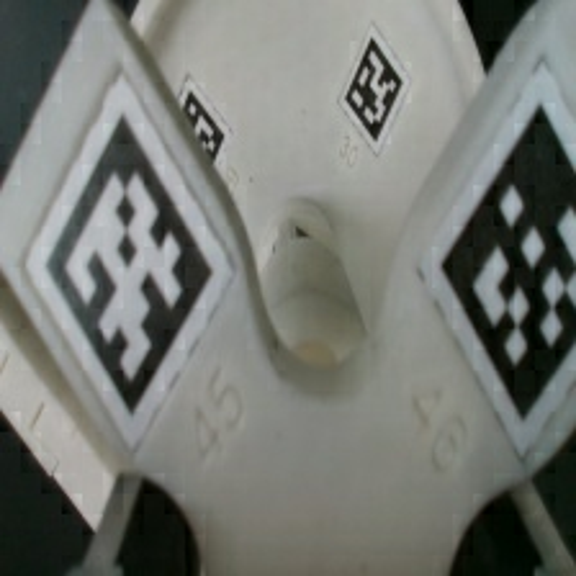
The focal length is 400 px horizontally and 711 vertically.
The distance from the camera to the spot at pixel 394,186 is 20.5 centimetres.
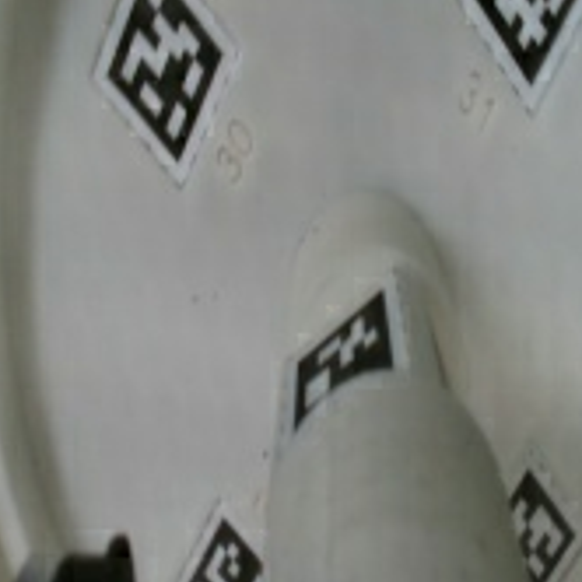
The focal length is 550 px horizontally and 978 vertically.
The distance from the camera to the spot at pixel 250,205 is 14.3 centimetres.
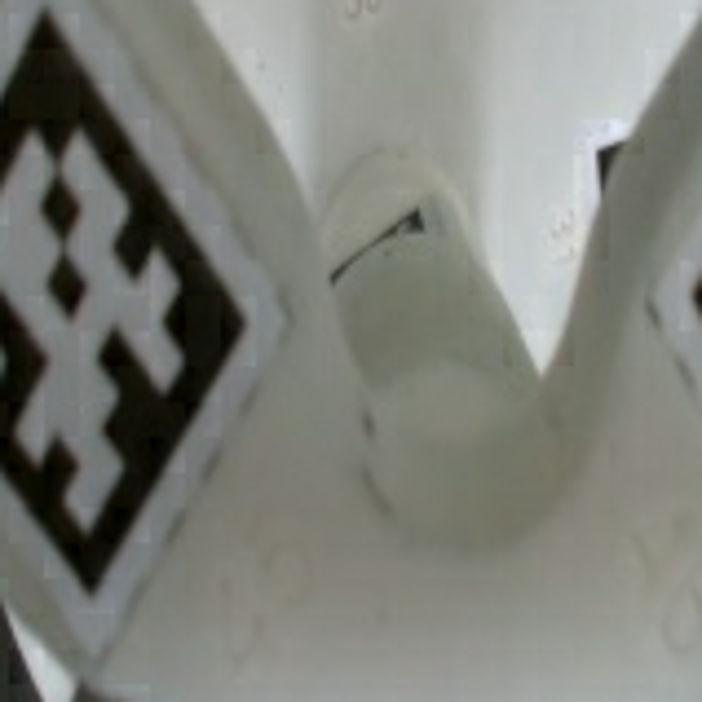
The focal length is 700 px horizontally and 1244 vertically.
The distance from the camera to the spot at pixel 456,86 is 16.6 centimetres.
